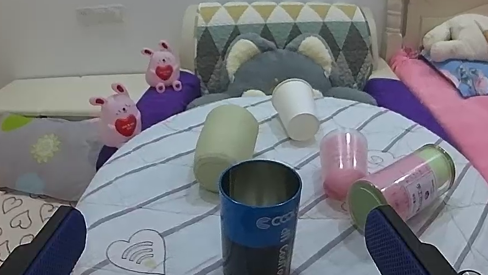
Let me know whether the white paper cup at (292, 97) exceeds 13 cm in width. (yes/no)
No
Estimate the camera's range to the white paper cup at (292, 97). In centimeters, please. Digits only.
52.6
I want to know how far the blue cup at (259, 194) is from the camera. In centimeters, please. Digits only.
29.0
